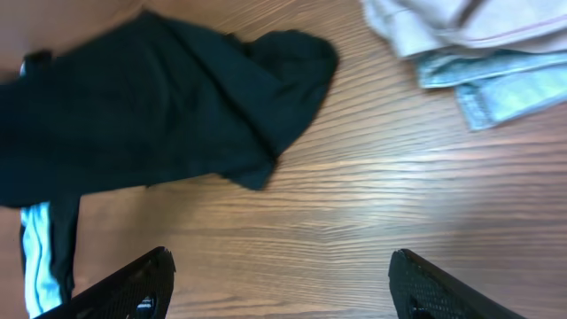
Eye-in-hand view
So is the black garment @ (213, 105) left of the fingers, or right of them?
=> Should be left.
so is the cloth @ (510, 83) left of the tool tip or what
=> No
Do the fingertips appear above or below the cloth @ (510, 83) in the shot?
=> The fingertips appear below the cloth @ (510, 83) in the shot.
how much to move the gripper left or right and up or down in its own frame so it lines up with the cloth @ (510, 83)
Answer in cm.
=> Move 19.1 centimeters right and 2.9 centimeters up.
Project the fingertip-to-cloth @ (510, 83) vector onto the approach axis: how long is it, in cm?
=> Looks like 17.2 centimeters.
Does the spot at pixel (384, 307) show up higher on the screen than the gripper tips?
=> No.
